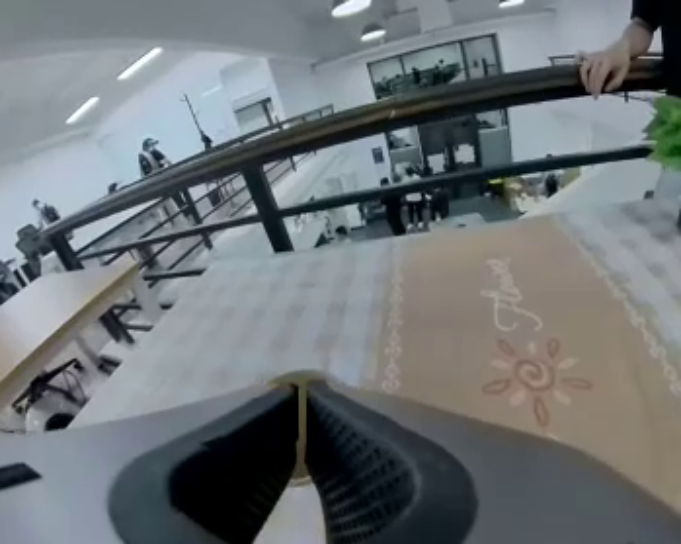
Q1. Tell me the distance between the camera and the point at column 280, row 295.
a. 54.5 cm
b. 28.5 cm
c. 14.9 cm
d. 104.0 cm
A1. a. 54.5 cm

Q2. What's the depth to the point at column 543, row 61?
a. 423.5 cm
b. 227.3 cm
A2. a. 423.5 cm

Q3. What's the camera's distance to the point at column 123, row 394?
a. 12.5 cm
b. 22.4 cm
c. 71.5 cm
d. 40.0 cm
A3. d. 40.0 cm

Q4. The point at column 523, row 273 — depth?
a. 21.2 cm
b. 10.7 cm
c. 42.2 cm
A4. c. 42.2 cm

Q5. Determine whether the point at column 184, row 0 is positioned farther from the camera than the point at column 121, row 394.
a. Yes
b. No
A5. a. Yes

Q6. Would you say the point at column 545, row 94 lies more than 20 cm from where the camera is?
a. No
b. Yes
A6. b. Yes

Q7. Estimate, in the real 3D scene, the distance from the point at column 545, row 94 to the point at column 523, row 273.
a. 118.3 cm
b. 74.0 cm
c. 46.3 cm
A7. c. 46.3 cm

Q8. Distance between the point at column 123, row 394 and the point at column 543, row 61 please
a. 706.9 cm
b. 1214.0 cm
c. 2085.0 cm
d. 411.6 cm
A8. a. 706.9 cm

